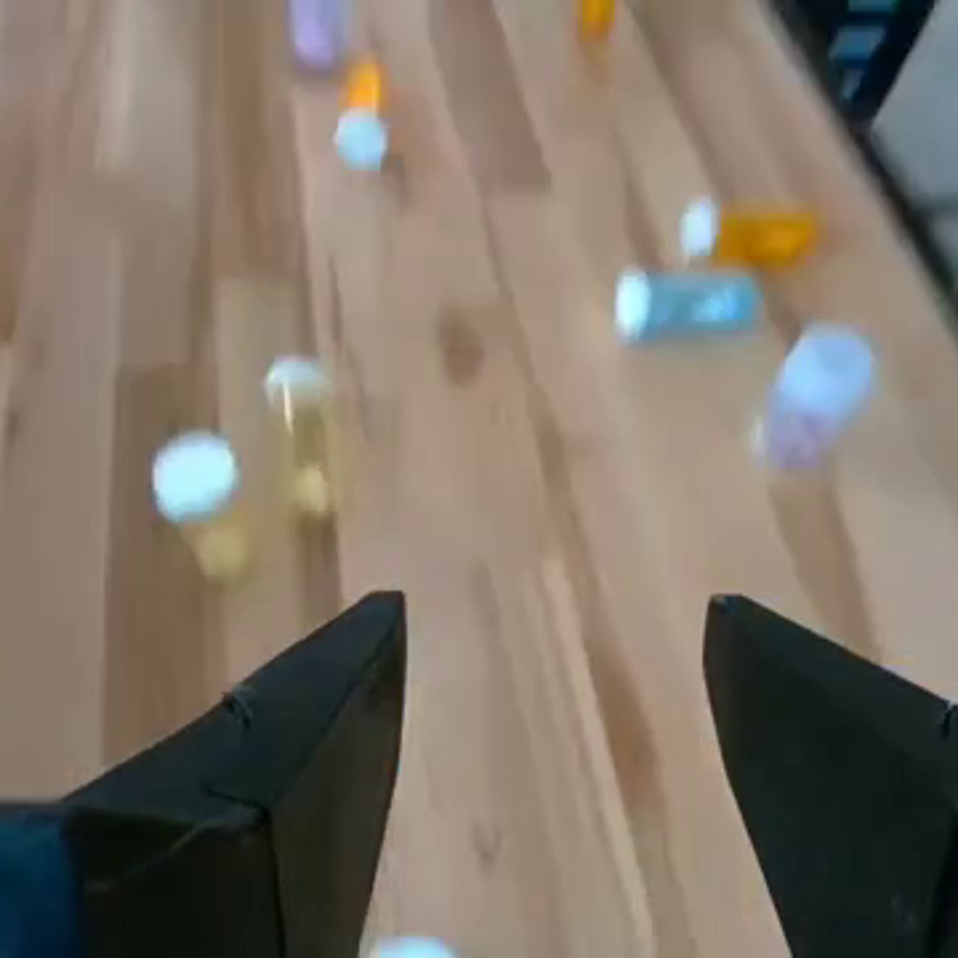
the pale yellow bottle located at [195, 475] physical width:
24 mm
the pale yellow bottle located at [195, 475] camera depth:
279 mm
